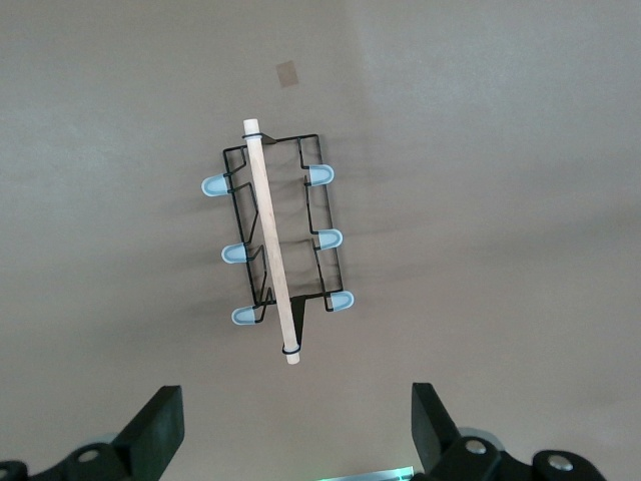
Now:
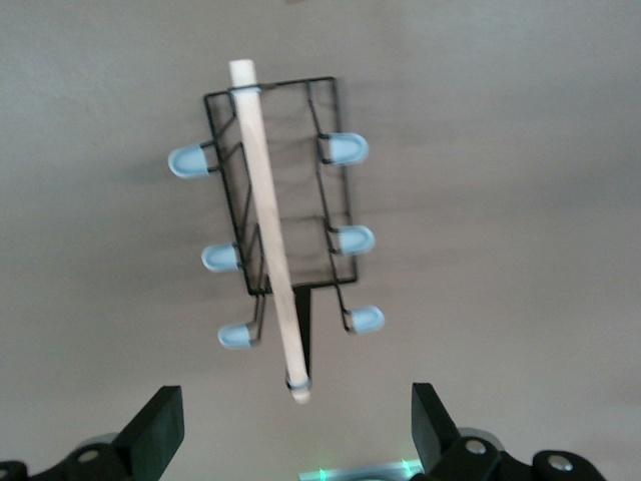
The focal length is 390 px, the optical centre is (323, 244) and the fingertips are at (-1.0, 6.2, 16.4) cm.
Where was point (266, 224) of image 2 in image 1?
[266, 223]
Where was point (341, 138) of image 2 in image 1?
[316, 168]
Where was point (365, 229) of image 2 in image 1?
[337, 232]
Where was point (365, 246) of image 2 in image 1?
[338, 243]
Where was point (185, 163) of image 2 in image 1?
[212, 187]
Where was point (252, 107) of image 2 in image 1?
[257, 147]
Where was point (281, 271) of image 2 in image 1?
[277, 258]
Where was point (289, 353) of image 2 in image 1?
[284, 324]
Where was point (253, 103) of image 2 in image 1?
[258, 145]
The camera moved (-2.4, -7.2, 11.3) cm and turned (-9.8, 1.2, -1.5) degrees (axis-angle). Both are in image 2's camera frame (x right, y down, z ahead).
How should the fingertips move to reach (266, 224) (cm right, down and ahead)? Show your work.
Match in image 1: (266, 223)
Lens distortion: small
Without the rotation = (266, 223) rotated by (9.8, -1.2, 1.5) degrees = (258, 153)
Parallax in y = 153 - 224 = -71 px
Pixels from centre = 153 - 244 = -91 px
Depth = (focal length · move down - pixels from centre · move ahead) / parallax = (390 · (-7.2) - (-91) · 11.3) / (-71) = (-2808 - (-1028.3)) / (-71) = -1779.7 / (-71) = 25.1 cm
Right of the camera = (x - centre x) · depth / focal length = (266 - 323) · 25.1 / 390 = -3.7 cm
Down from the camera = (y - centre y) · depth / focal length = (224 - 244) · 25.1 / 390 = -1.3 cm
Offset = (right, down, depth) - fingertips = (-3.7, -1.3, 25.1) - (-1.0, 6.2, 16.4) = (-2.7, -7.5, 8.7) cm
If I closed now, would that point be between the fingertips? no
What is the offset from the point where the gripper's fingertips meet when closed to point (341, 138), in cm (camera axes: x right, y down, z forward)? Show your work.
Match in image 1: (316, 168)
Lens distortion: small
Without the rotation = (316, 168) rotated by (9.8, -1.2, 1.5) degrees = (310, 95)
Parallax in y = 95 - 138 = -43 px
Pixels from centre = 95 - 244 = -149 px
Depth = (focal length · move down - pixels from centre · move ahead) / parallax = (390 · (-7.2) - (-149) · 11.3) / (-43) = (-2808 - (-1683.7)) / (-43) = -1124.3 / (-43) = 26.1 cm
Right of the camera = (x - centre x) · depth / focal length = (341 - 323) · 26.1 / 390 = 1.2 cm
Down from the camera = (y - centre y) · depth / focal length = (138 - 244) · 26.1 / 390 = -7.1 cm
Offset = (right, down, depth) - fingertips = (1.2, -7.1, 26.1) - (-1.0, 6.2, 16.4) = (2.2, -13.3, 9.7) cm
If I closed now, would that point be between the fingertips? no
